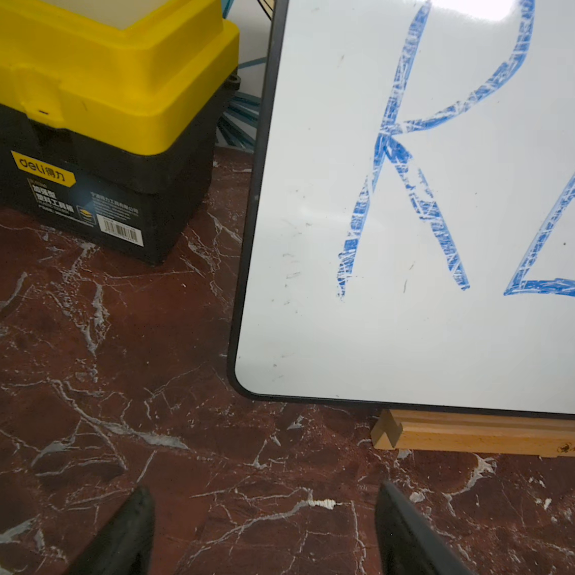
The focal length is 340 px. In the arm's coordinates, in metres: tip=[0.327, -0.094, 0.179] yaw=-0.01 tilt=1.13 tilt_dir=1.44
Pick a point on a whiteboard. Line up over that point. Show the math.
Whiteboard: at (499, 247)
Where the gripper would land: (205, 544)
Gap right in the image ~ 0.140 m
Gap up in the image ~ 0.125 m
Image right, in the arm's axes = (cos(yaw), sin(yaw)) = (cos(-0.01), sin(-0.01)) = (1.000, -0.010)
Image up, in the arm's axes = (-sin(yaw), cos(yaw)) = (0.010, 1.000)
Move = gap right * image right + gap up * image up = 0.140 * (1.000, -0.010) + 0.125 * (0.010, 1.000) = (0.141, 0.124) m
Goal = tip + move = (0.327, -0.094) + (0.141, 0.124) = (0.468, 0.030) m
Distance to move = sqrt(0.141**2 + 0.124**2) = 0.188 m
Lined up before the move (within 0.02 m)? 0.188 >= 0.02, so no
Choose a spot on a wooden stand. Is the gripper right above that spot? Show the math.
Wooden stand: at (404, 429)
Where the gripper would land: (205, 544)
Gap right in the image ~ 0.121 m
Gap up in the image ~ 0.058 m
Image right, in the arm's axes = (cos(yaw), sin(yaw)) = (cos(-0.01), sin(-0.01)) = (1.000, -0.010)
Image up, in the arm's axes = (-sin(yaw), cos(yaw)) = (0.010, 1.000)
Move = gap right * image right + gap up * image up = 0.121 * (1.000, -0.010) + 0.058 * (0.010, 1.000) = (0.122, 0.057) m
Goal = tip + move = (0.327, -0.094) + (0.122, 0.057) = (0.449, -0.037) m
Distance to move = sqrt(0.122**2 + 0.057**2) = 0.135 m
Lined up (within 0.02 m)? 0.135 >= 0.02, so no
